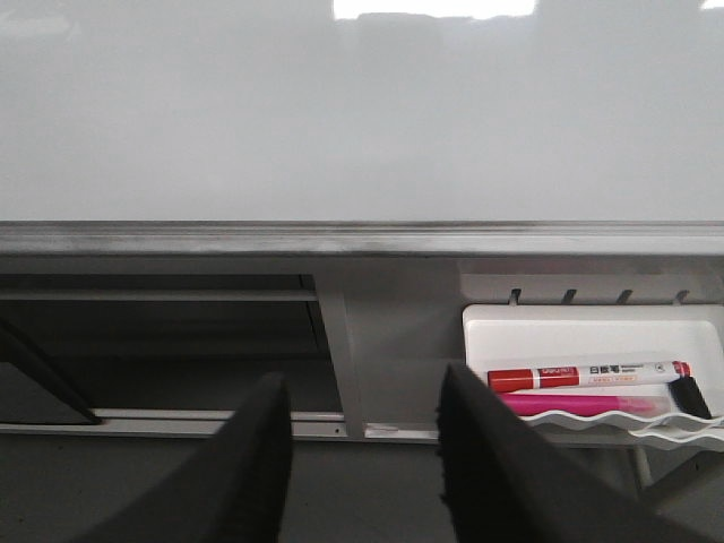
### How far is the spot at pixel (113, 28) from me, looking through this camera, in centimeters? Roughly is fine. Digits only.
27

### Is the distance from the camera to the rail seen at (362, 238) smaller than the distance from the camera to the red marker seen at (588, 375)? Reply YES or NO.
YES

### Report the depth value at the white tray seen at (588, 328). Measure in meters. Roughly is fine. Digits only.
0.43

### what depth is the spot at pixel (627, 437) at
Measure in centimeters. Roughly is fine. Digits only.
41

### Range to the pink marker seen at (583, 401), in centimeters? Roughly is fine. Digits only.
39

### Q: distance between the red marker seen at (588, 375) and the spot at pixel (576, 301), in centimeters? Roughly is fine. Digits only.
6

